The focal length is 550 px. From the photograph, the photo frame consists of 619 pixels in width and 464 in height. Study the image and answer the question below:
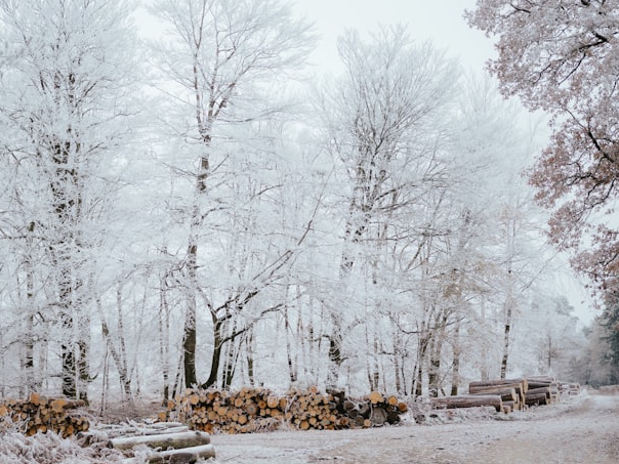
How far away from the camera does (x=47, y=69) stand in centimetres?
1201

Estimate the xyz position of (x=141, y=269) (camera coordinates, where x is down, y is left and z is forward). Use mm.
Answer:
(829, 3683, 11651)

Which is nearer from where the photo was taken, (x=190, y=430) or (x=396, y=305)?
(x=190, y=430)

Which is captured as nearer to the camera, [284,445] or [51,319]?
[284,445]

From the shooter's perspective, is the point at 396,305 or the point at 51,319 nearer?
the point at 51,319

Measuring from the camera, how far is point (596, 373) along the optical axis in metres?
46.0

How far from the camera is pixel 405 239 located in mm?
16108

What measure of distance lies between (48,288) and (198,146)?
179 inches

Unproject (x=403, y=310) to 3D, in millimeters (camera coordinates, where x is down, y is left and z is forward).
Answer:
(2109, -2416, 14679)

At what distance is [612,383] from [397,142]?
35127 mm

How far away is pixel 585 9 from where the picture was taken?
34.6ft

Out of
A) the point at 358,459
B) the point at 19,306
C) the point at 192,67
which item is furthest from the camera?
the point at 192,67

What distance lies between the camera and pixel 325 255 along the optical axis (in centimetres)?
1326

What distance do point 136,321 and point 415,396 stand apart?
9.73 m

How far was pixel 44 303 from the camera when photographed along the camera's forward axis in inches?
423

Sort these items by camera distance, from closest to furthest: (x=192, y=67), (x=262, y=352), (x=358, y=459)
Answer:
(x=358, y=459) → (x=192, y=67) → (x=262, y=352)

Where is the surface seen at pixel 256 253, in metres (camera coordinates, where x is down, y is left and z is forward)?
(0.52, 1.27, 12.87)

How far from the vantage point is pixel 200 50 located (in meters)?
13.2

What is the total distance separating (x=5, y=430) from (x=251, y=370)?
9903mm

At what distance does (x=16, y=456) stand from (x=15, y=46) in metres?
9.62

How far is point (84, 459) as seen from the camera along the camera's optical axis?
5363 mm

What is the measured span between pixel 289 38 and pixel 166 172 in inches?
169

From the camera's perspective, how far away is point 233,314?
12189 mm
